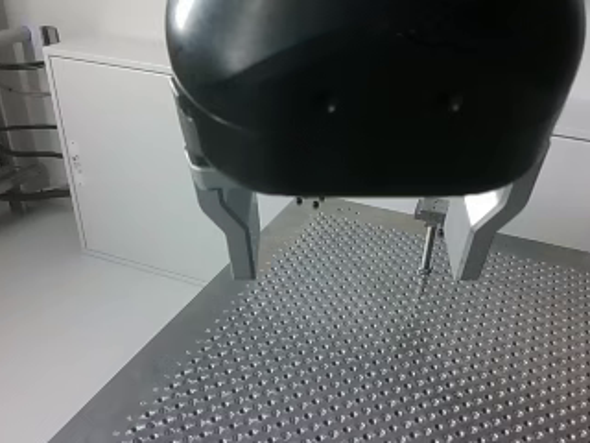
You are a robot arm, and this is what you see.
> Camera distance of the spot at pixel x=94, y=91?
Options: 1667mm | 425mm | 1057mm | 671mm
1667mm
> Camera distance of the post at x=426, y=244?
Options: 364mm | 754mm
754mm
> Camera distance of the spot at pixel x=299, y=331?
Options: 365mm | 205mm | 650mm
650mm
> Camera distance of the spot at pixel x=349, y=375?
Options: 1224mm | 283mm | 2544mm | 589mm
589mm
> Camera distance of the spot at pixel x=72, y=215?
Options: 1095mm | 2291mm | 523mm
2291mm
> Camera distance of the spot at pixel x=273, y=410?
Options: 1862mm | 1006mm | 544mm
544mm
